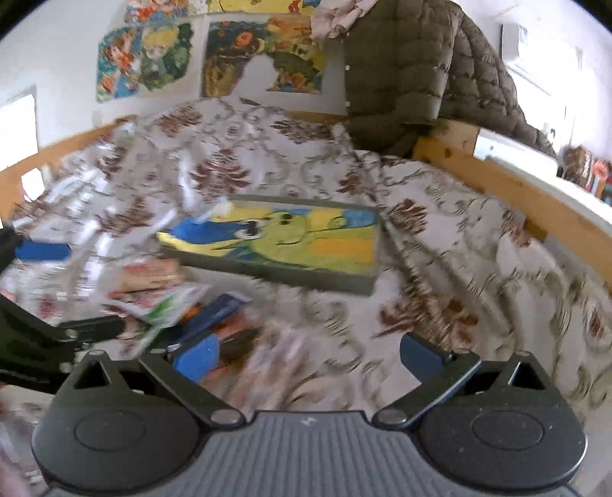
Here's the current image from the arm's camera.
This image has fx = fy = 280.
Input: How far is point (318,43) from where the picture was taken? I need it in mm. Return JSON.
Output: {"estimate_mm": 854}
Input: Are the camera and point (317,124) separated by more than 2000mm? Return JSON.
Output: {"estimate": false}
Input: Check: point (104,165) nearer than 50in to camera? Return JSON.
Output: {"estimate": true}
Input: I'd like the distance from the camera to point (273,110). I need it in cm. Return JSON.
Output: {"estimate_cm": 83.1}
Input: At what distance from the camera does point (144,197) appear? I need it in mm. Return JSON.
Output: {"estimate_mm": 570}
